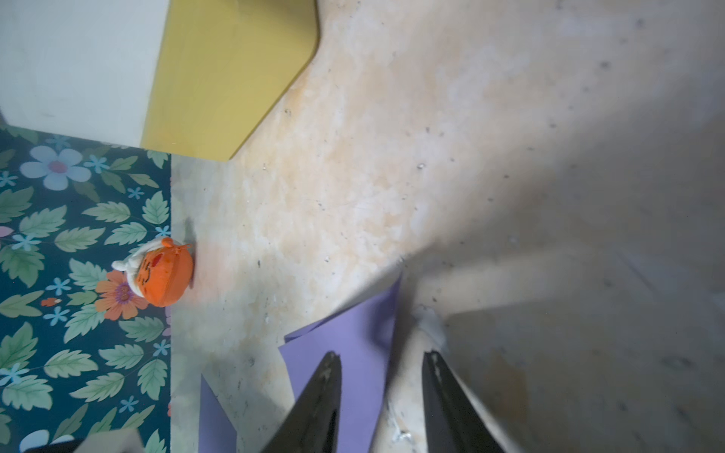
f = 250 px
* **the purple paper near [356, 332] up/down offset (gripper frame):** down 2cm
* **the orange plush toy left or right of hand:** left
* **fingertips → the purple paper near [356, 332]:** 4cm
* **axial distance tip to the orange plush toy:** 24cm
